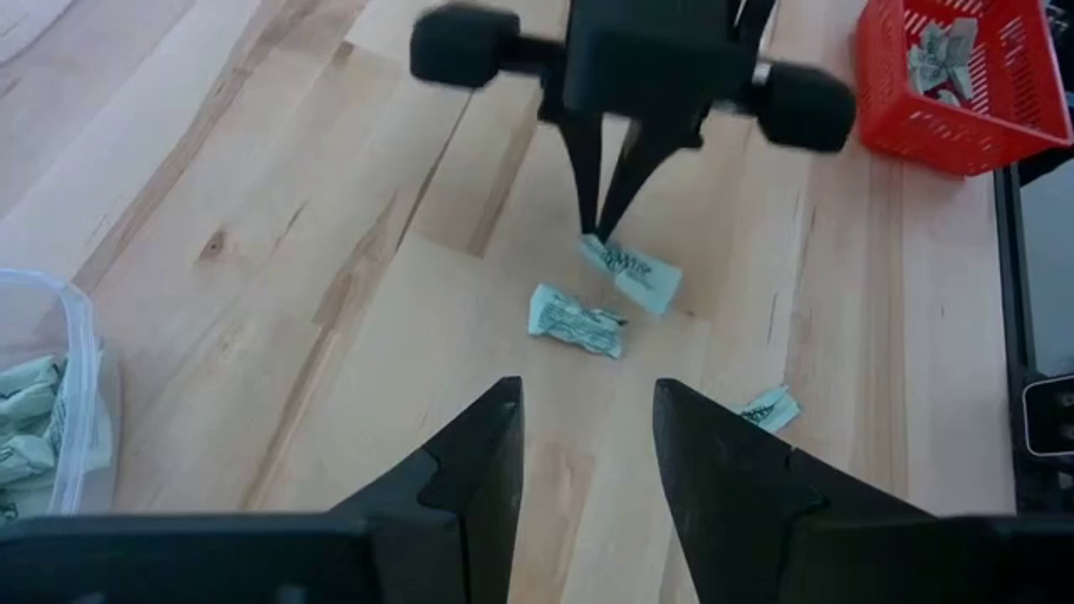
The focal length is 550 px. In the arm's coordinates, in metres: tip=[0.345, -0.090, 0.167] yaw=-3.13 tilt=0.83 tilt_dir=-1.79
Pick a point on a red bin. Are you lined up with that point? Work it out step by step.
Red bin: pixel (970, 140)
Going straight down, the gripper lands at: (483, 497)
Gap right in the picture ≈ 0.297 m
Gap up in the picture ≈ 0.217 m
Picture right, in the arm's axes = (cos(yaw), sin(yaw)) = (cos(-3.13), sin(-3.13)) = (-1.000, -0.012)
Picture up, in the arm's axes = (-sin(yaw), cos(yaw)) = (0.012, -1.000)
Move = gap right · picture right + gap up · picture up = 0.297 · (-1.000, -0.012) + 0.217 · (0.012, -1.000) = (-0.294, -0.221) m
Target = tip + move = (0.345, -0.090) + (-0.294, -0.221) = (0.051, -0.311) m
Length of the move = √((-0.294)² + (-0.221)²) = 0.368 m
Lined up (within 0.02 m)? 0.368 ≥ 0.02, so no
